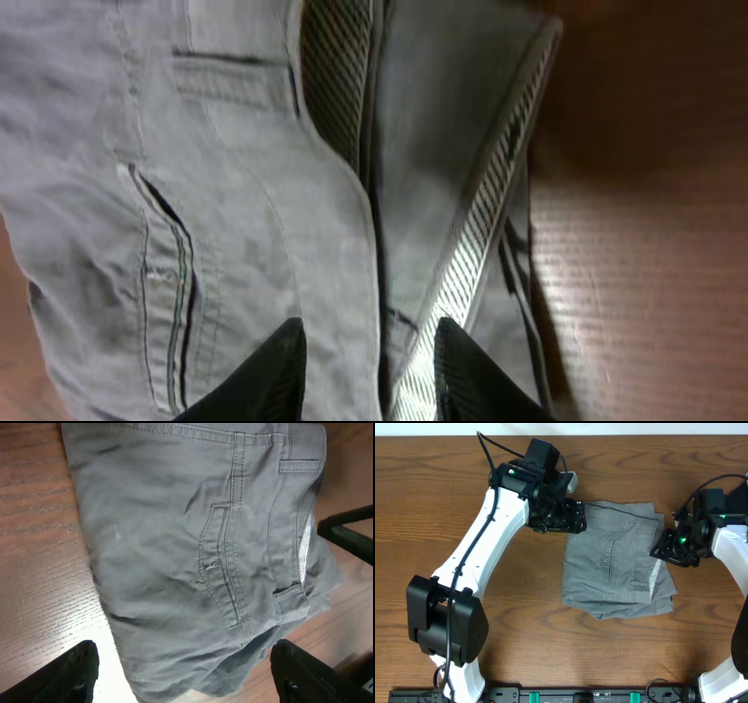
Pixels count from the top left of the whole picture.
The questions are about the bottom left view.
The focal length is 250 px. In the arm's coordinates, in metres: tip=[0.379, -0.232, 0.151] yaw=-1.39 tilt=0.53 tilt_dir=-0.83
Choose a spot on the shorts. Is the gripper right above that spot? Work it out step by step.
Shorts: pixel (199, 556)
Spot straight below the gripper: (111, 575)
Gap right in the picture ~ 0.086 m
Gap up in the picture ~ 0.012 m
Picture right, in the arm's axes = (cos(yaw), sin(yaw)) = (cos(-1.39), sin(-1.39)) = (0.180, -0.984)
Picture up, in the arm's axes = (-sin(yaw), cos(yaw)) = (0.984, 0.180)
Move = gap right * picture right + gap up * picture up = 0.086 * (0.180, -0.984) + 0.012 * (0.984, 0.180) = (0.027, -0.082) m
Goal = tip + move = (0.379, -0.232) + (0.027, -0.082) = (0.406, -0.314) m
Distance to move = sqrt(0.027**2 + (-0.082)**2) = 0.086 m
Lined up (within 0.02 m)? 0.086 >= 0.02, so no
